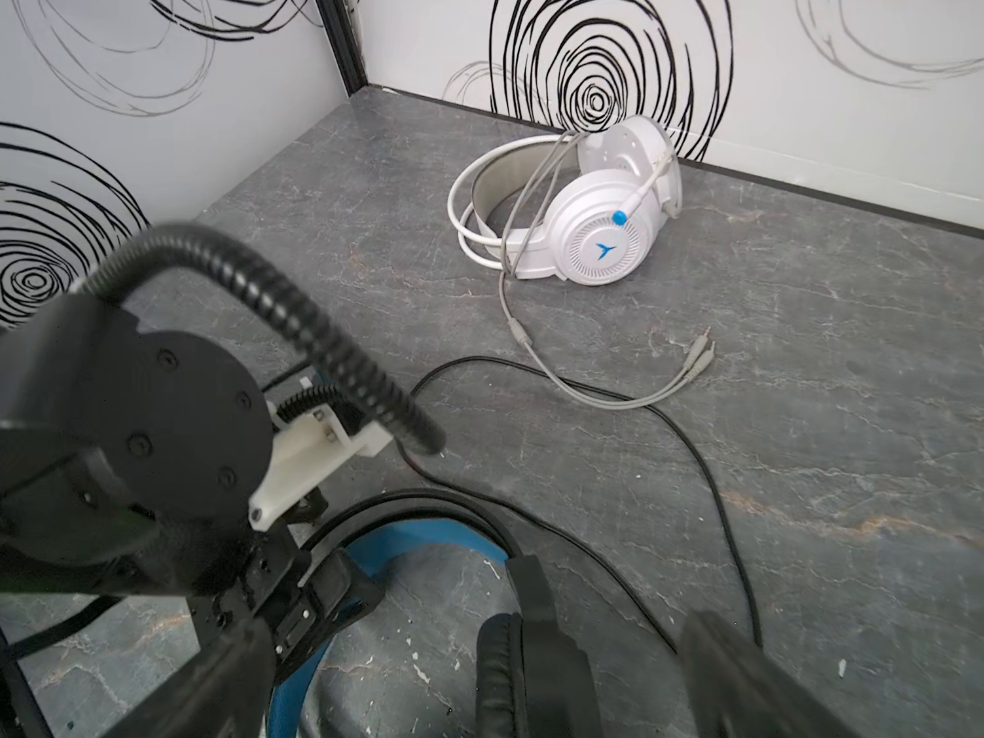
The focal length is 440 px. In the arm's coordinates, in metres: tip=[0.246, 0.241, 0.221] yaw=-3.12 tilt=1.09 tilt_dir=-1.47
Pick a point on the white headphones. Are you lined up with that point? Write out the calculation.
White headphones: at (590, 241)
Going straight down, the gripper lands at: (512, 677)
Offset right in the picture ≈ 0.081 m
Offset up in the picture ≈ 0.288 m
Picture right, in the arm's axes = (cos(yaw), sin(yaw)) = (cos(-3.12), sin(-3.12)) = (-1.000, -0.022)
Picture up, in the arm's axes = (-sin(yaw), cos(yaw)) = (0.022, -1.000)
Move = offset right × picture right + offset up × picture up = 0.081 × (-1.000, -0.022) + 0.288 × (0.022, -1.000) = (-0.075, -0.290) m
New position = tip + move = (0.246, 0.241) + (-0.075, -0.290) = (0.171, -0.049) m
Distance to move = √((-0.075)² + (-0.290)²) = 0.300 m
Lined up (within 0.02 m)? 0.300 ≥ 0.02, so no
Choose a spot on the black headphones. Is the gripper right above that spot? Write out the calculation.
Black headphones: at (538, 721)
Going straight down, the gripper lands at: (512, 677)
Offset right in the picture ≈ 0.010 m
Offset up in the picture ≈ -0.015 m
Picture right, in the arm's axes = (cos(yaw), sin(yaw)) = (cos(-3.12), sin(-3.12)) = (-1.000, -0.022)
Picture up, in the arm's axes = (-sin(yaw), cos(yaw)) = (0.022, -1.000)
Move = offset right × picture right + offset up × picture up = 0.010 × (-1.000, -0.022) + (-0.015) × (0.022, -1.000) = (-0.010, 0.015) m
New position = tip + move = (0.246, 0.241) + (-0.010, 0.015) = (0.236, 0.256) m
Distance to move = √((-0.010)² + 0.015²) = 0.018 m
Lined up (within 0.02 m)? 0.018 < 0.02, so yes
